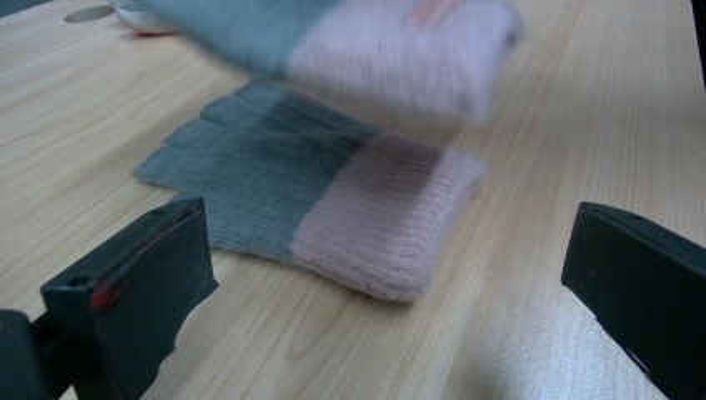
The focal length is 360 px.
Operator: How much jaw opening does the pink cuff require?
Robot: The pink cuff measures 5.3 centimetres across.
